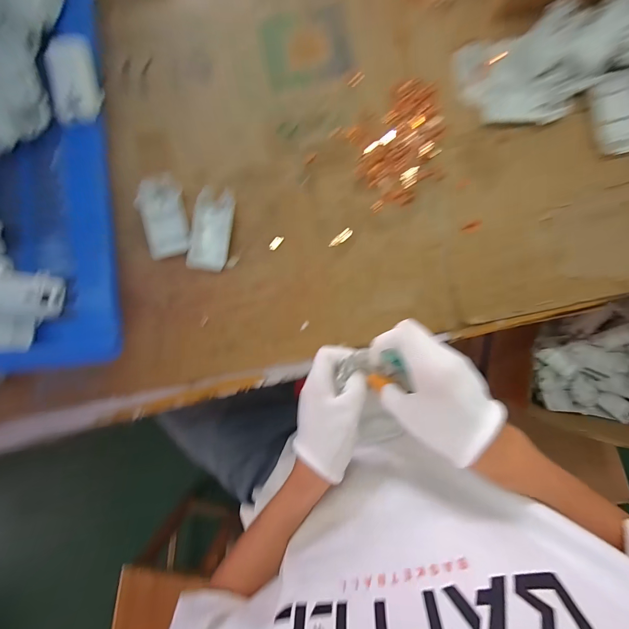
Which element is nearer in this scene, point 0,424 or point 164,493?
point 0,424

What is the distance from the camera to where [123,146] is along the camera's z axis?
39.0 centimetres

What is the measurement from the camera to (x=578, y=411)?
0.607m

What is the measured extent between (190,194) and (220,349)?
19.6cm

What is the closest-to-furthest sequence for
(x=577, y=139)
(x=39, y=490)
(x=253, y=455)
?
1. (x=577, y=139)
2. (x=253, y=455)
3. (x=39, y=490)

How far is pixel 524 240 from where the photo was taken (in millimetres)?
386

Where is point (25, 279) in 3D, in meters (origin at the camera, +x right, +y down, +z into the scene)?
(-0.324, -0.039, 0.347)

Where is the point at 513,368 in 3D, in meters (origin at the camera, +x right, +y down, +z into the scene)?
(0.376, 0.103, 0.585)

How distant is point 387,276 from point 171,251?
27.3 cm

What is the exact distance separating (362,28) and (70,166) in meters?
0.400

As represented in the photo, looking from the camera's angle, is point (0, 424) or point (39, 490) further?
point (39, 490)

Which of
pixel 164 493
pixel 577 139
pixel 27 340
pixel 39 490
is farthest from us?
pixel 164 493

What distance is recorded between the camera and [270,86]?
39.7 cm

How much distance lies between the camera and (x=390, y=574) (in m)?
0.220

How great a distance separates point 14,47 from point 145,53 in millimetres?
136

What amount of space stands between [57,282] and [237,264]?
20.3 cm

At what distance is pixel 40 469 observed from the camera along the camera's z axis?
129.4cm

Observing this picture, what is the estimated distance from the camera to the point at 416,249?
1.281ft

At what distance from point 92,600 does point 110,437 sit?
69.9 cm

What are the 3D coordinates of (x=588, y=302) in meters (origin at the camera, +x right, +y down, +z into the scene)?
(0.338, -0.014, 0.382)

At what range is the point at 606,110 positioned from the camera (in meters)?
0.372

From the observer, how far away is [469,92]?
1.274ft

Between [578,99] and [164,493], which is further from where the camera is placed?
[164,493]
